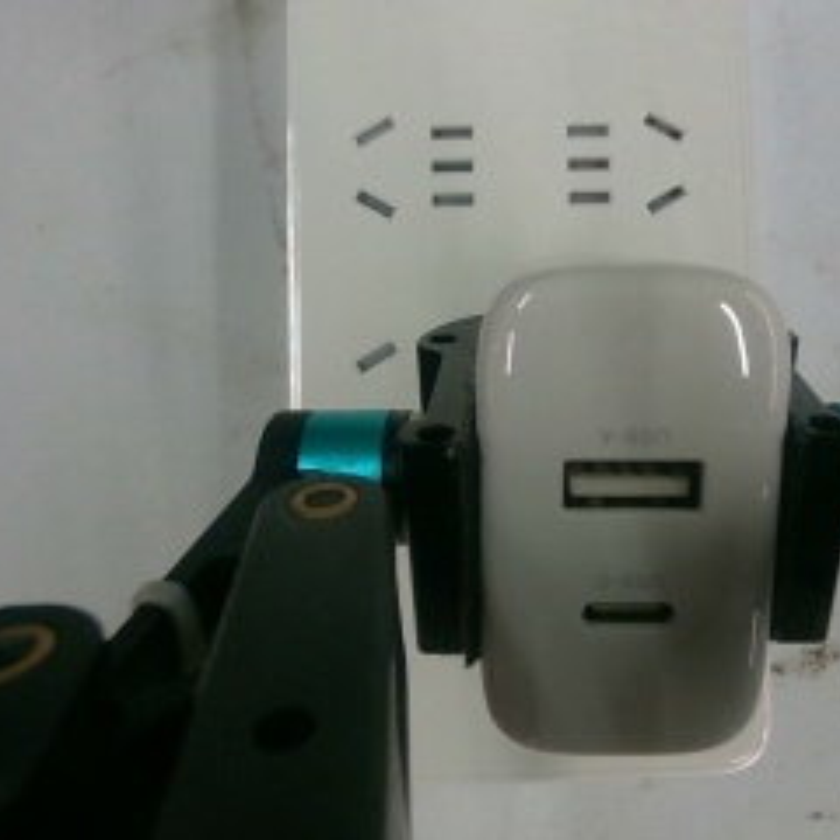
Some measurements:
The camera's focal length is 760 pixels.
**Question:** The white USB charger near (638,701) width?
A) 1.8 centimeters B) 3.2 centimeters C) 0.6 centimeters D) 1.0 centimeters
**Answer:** B

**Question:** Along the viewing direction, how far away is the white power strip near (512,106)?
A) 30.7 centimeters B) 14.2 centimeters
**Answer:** B

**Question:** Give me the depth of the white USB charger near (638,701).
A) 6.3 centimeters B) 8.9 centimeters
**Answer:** B

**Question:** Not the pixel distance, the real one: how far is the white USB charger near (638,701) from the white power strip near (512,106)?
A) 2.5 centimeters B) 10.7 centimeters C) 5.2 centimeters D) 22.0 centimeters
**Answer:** B

